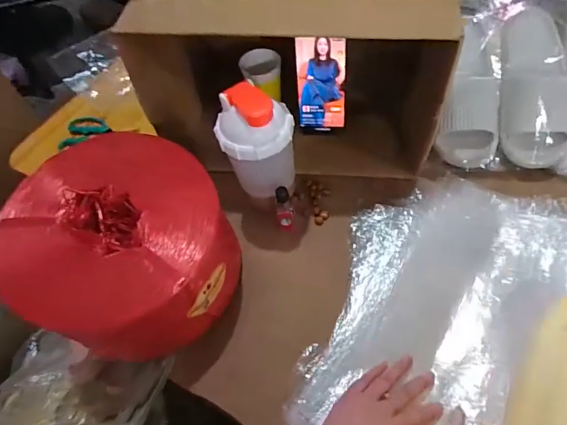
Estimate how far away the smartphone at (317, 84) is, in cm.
61.6
